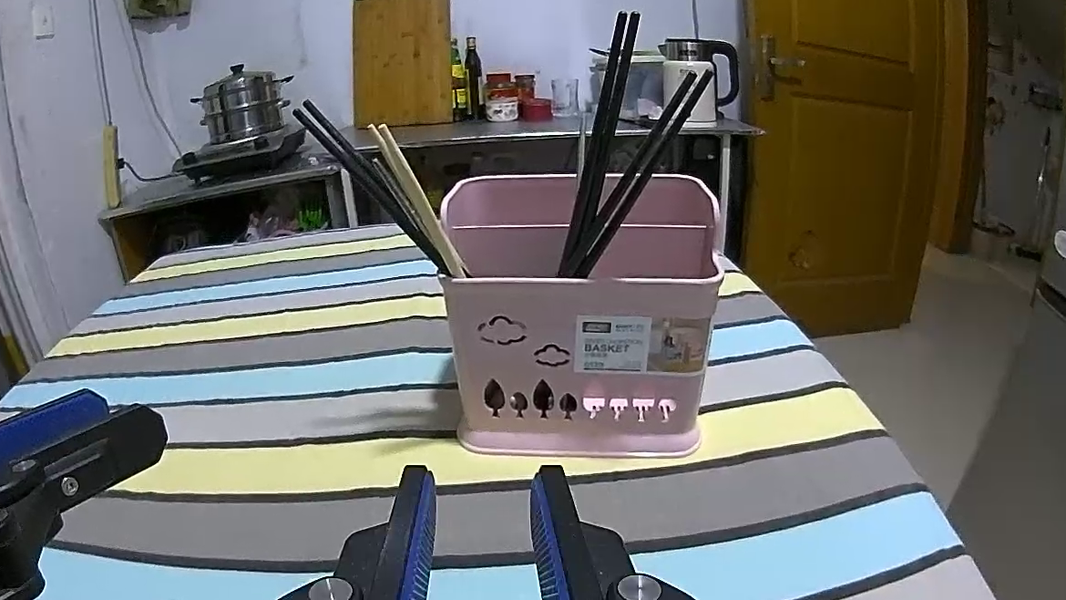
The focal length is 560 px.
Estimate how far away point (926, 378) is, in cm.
139.2
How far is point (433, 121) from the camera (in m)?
1.590
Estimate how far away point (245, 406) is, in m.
0.387
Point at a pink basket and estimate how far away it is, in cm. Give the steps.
Position in the image: (565, 367)
Edge pixels: (447, 315), (712, 315)
Size in the image = 712 - 447 = 265 px
Physical size: about 13.4 cm
Distance = focal length * physical size / size in the image = 560 * 13.4 / 265 = 28.3 cm
